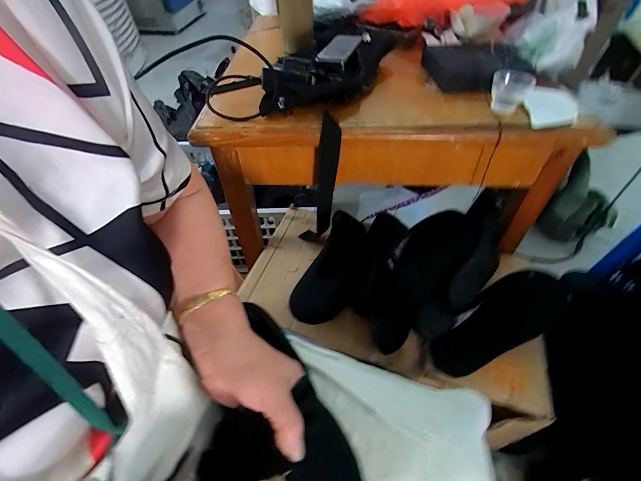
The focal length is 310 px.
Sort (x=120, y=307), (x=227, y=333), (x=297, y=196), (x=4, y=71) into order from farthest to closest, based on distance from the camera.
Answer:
(x=297, y=196), (x=227, y=333), (x=120, y=307), (x=4, y=71)

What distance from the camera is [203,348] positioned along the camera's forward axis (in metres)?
0.286

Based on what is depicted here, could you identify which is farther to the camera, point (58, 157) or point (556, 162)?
point (556, 162)

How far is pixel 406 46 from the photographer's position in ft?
2.148

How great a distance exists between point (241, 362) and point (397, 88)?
52.9 centimetres

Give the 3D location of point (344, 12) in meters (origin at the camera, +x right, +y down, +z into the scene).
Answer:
(0.054, -0.517, 0.711)

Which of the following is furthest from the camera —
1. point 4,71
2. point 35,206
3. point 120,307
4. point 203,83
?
point 203,83

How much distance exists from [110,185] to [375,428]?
317mm

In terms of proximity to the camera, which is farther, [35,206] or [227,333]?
[227,333]

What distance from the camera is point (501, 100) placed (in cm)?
47.9

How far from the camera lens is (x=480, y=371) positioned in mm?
495

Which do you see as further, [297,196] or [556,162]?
[297,196]

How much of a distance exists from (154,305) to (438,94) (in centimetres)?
51.9

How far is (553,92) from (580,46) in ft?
0.294

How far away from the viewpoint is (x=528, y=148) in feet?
1.532

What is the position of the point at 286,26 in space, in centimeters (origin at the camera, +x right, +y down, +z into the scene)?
(-7.2, -45.0, 66.1)

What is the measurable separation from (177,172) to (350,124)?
0.873 feet

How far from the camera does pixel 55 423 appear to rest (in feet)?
0.585

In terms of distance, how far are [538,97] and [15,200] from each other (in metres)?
0.641

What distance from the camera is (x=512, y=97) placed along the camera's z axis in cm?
48.2

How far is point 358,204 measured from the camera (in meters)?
1.204

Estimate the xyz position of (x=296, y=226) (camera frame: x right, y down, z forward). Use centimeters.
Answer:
(-5.5, -3.3, 73.5)

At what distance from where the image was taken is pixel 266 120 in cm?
47.9
